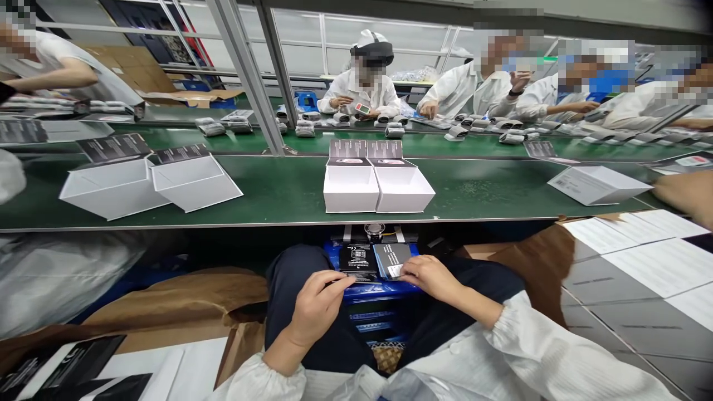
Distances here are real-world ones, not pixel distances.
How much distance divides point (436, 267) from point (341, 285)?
210 mm

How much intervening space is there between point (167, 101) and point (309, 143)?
9.641 ft

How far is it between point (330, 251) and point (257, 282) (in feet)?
0.78

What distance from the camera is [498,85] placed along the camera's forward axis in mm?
1090

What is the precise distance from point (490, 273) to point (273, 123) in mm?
800

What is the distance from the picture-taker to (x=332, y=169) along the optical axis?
41.5 centimetres

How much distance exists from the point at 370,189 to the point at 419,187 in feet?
0.34

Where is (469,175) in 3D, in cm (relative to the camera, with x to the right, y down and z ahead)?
(97.0, -26.3, 156.8)

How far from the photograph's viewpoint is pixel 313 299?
0.811 feet

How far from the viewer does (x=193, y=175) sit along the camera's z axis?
1.304ft

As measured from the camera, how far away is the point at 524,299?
1.220 ft

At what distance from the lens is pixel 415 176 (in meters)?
0.41

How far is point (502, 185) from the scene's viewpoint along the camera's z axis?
55.0cm

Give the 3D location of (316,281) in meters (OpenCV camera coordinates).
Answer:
(-0.070, 0.171, 0.265)

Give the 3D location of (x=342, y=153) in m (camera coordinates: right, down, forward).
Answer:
(-0.060, -0.181, 0.542)

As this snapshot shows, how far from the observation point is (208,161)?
0.41 m

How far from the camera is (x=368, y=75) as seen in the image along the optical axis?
3.600ft
